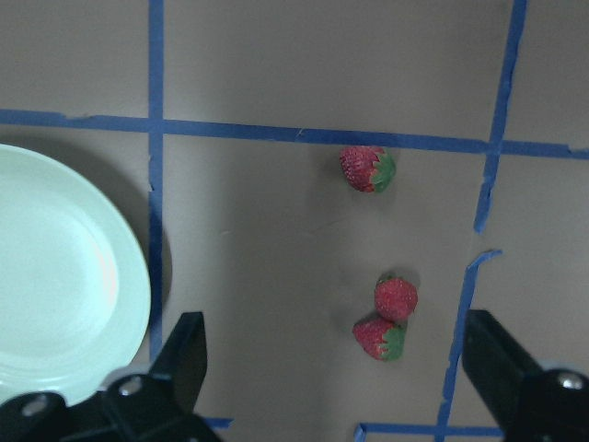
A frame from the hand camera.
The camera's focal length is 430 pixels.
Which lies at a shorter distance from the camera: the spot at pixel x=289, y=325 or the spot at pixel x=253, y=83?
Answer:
I'd say the spot at pixel x=253, y=83.
